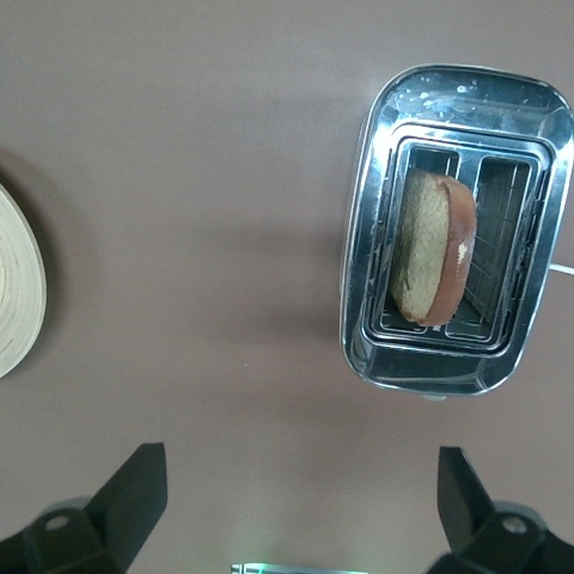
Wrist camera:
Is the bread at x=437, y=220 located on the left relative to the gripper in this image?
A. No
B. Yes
A

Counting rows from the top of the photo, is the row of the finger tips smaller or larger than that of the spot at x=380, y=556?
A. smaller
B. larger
A

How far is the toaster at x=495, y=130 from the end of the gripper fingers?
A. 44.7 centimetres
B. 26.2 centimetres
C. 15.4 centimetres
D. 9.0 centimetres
B

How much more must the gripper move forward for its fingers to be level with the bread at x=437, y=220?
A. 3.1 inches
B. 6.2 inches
B

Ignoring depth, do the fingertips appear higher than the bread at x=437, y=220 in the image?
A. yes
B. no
B

